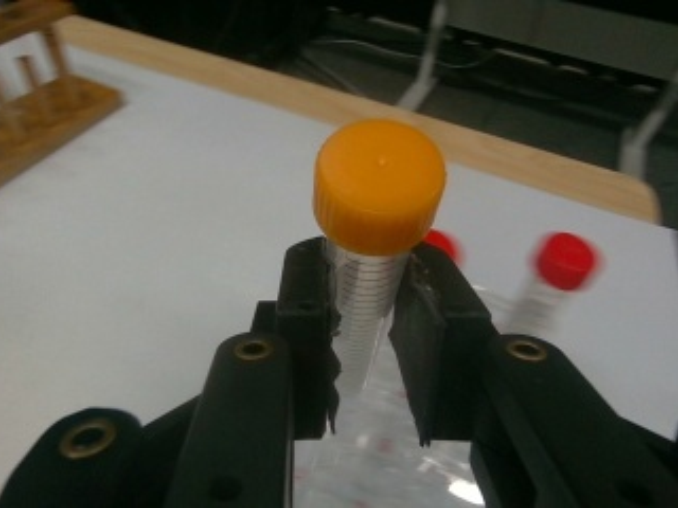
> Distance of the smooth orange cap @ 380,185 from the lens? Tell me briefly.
Somewhere near 2.3 in.
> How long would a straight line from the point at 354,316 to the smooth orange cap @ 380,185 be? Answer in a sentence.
That's roughly 1.6 in.
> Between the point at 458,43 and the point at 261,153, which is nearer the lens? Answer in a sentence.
The point at 261,153 is the nearer one.
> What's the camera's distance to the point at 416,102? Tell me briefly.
64.1 in or so.
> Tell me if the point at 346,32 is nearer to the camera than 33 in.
no
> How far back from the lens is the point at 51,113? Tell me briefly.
14.4 in.
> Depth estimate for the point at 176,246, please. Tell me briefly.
12.5 in or so.
